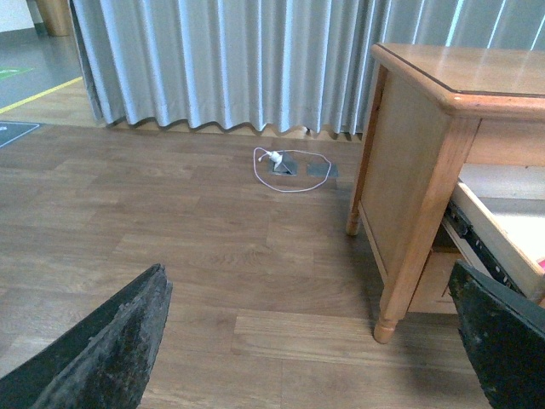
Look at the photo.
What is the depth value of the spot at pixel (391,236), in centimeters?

64.0 centimeters

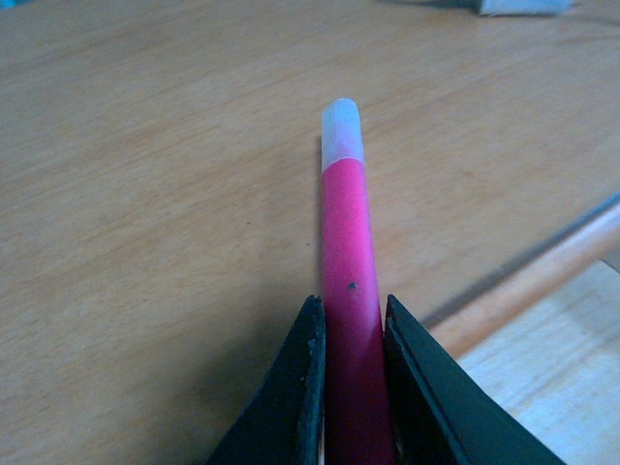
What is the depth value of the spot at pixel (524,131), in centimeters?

16.2 centimeters

